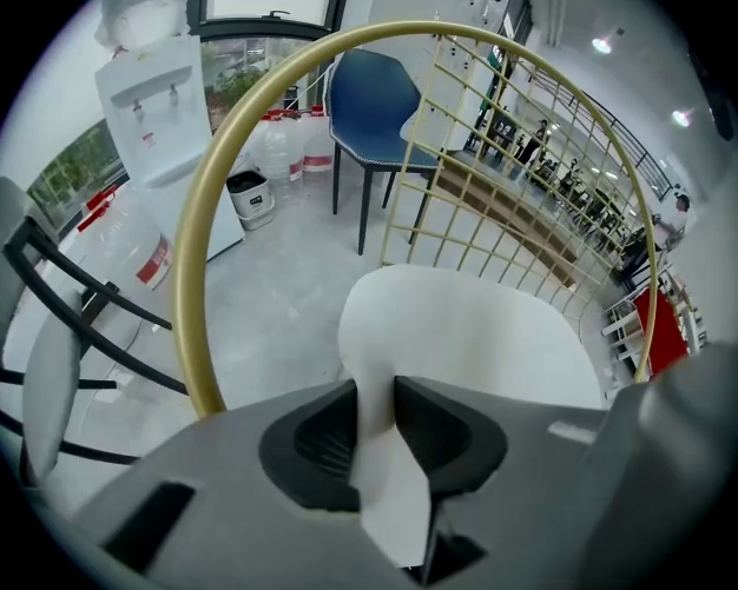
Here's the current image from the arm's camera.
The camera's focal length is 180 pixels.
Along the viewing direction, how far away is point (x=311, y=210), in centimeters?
92.6

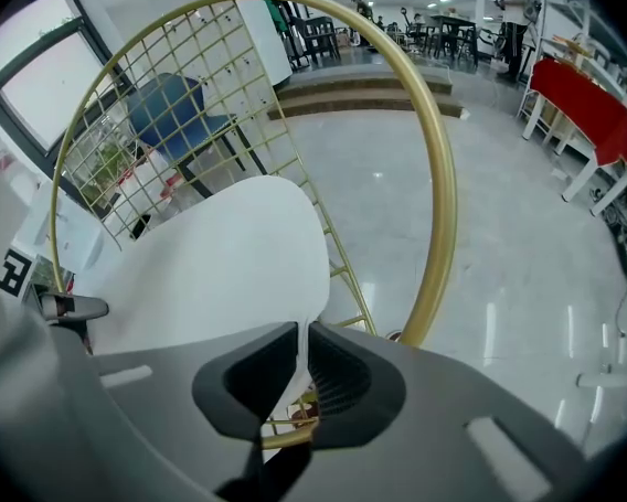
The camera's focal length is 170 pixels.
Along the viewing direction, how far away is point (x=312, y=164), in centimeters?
91.9

